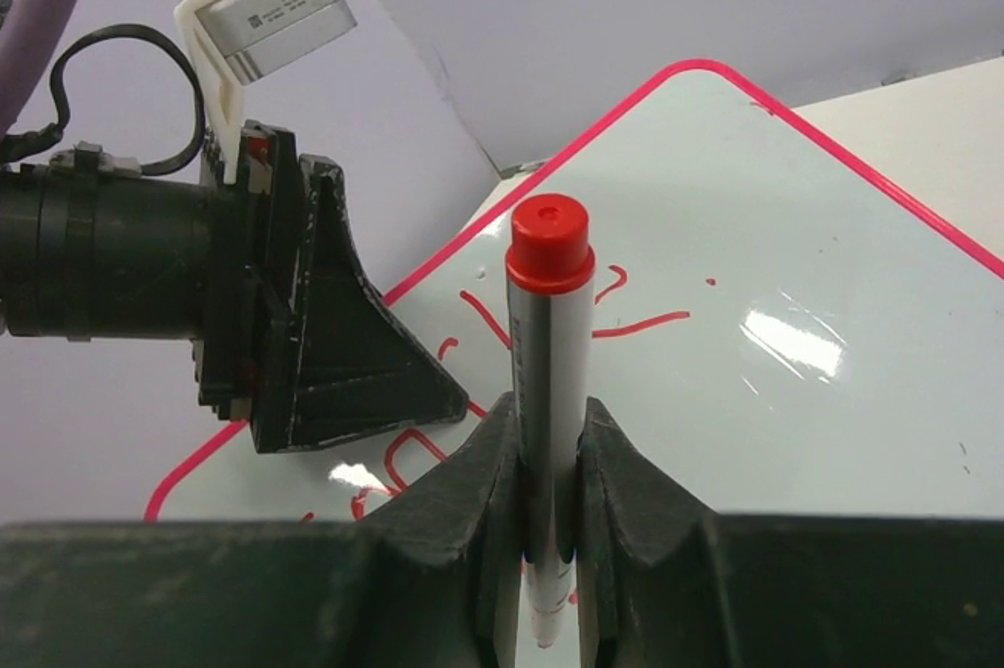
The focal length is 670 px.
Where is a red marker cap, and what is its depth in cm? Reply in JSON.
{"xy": [547, 256], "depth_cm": 8.0}
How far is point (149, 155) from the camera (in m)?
0.672
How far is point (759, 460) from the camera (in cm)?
25.0
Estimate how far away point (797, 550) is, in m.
0.032
